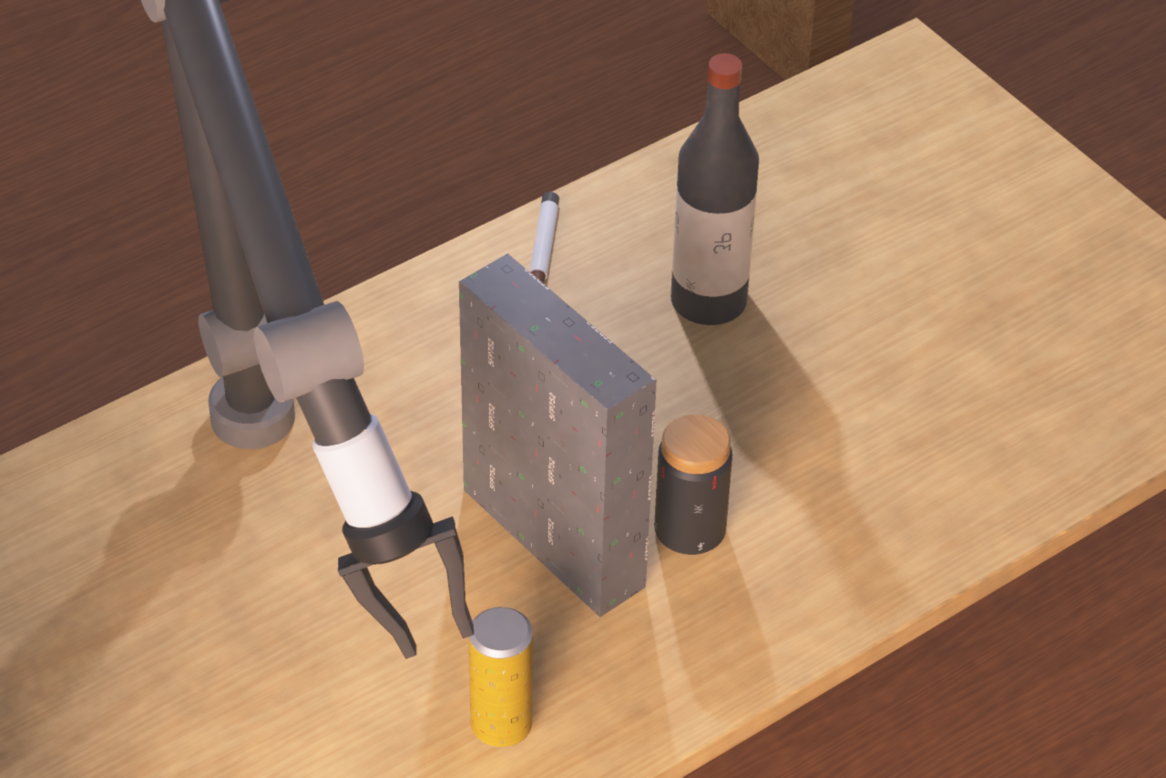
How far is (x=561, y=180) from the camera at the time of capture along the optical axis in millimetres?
3756

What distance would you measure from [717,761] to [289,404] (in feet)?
2.592

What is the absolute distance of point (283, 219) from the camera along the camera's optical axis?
7.032 feet

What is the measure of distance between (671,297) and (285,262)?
68.1 cm

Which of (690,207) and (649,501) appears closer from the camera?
(649,501)

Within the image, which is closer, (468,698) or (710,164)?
(468,698)

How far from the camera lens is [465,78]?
3.897 m

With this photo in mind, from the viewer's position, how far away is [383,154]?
3786mm

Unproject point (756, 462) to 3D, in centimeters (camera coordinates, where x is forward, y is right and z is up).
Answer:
(258.4, 16.2, -6.9)

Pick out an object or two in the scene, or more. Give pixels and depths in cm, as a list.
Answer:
- box [556,433]: 234.7 cm
- marker [544,235]: 276.1 cm

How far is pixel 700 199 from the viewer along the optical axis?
8.487 ft

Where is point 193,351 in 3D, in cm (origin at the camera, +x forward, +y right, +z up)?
(352.8, -49.7, 4.8)

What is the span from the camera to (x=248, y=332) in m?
2.495

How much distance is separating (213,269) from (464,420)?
0.260m

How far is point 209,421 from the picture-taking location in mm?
2608

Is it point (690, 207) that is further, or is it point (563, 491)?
point (690, 207)

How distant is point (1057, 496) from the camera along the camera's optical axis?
2.561m

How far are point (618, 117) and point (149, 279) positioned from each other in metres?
0.697
